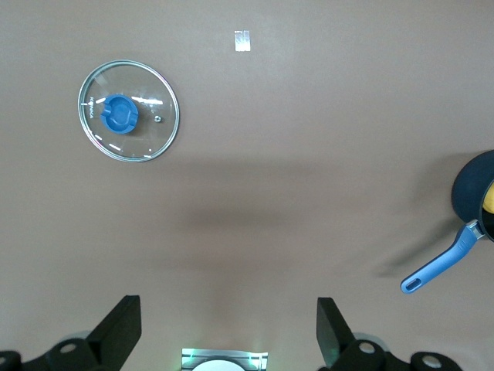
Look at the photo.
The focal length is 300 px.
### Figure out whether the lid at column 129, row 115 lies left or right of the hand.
That's left.

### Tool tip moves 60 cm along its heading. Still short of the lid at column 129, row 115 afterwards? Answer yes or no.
no

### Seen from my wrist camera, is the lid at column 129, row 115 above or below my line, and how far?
That's 15.3 cm up, gripper frame.

